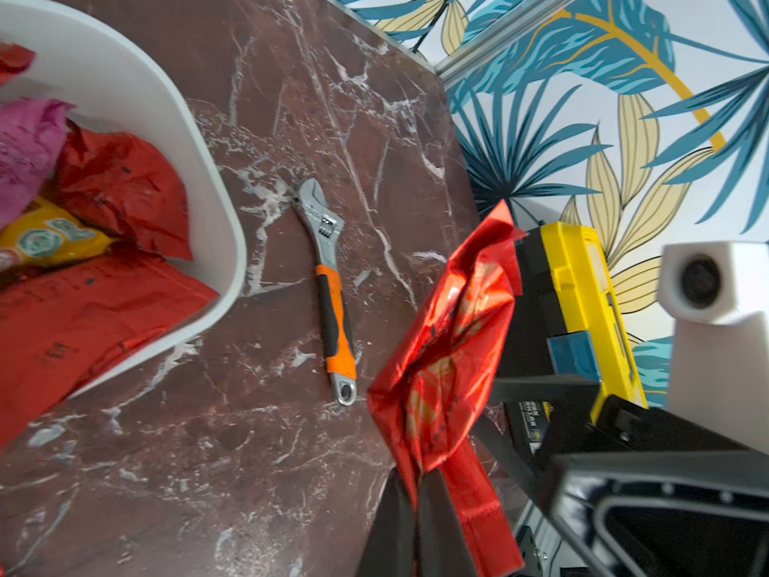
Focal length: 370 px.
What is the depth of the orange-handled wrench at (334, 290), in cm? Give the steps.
Actual size ≈ 20.1 cm
Opposite edges: (314, 178), (354, 400)
Size in pixels = √((354 - 314)² + (400 - 178)²) = 226 px
Distance = focal length × actual size / size in pixels = 370 × 20.1 / 226 = 32.9 cm
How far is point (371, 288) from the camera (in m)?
0.406
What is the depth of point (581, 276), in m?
0.506
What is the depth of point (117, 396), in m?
0.210
